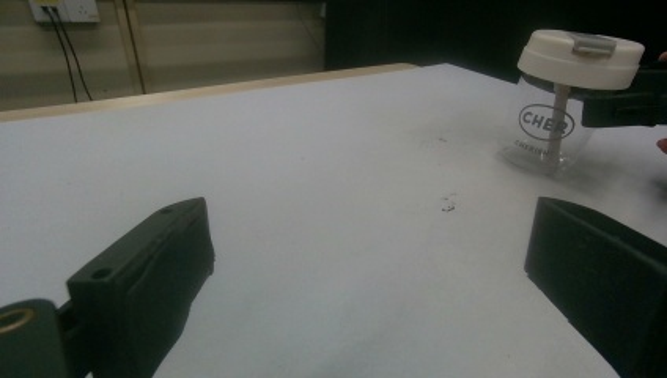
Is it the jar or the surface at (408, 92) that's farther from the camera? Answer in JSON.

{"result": "surface at (408, 92)"}

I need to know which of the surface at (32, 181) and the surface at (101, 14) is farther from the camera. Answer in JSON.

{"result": "surface at (101, 14)"}

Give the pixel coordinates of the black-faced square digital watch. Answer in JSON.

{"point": null}

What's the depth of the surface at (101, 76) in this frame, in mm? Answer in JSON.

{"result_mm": 1284}

